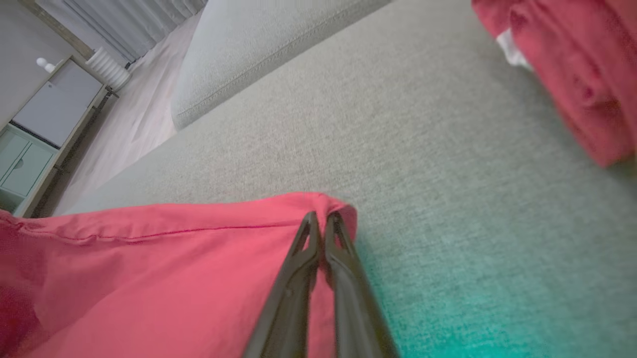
Comparing the radiator at pixel (106, 67) and point (54, 121), the smaller distance from the camera belongs to point (54, 121).
Looking through the camera, point (77, 285) is about 0.17 m away.
Point (276, 183) is at a depth of 0.15 m.
The distance between the lens and point (235, 235) is 0.14 m.
The distance from point (276, 183) to the radiator at pixel (106, 67) is 3.43 m.
The camera is separated from point (521, 76) by 0.12 m.
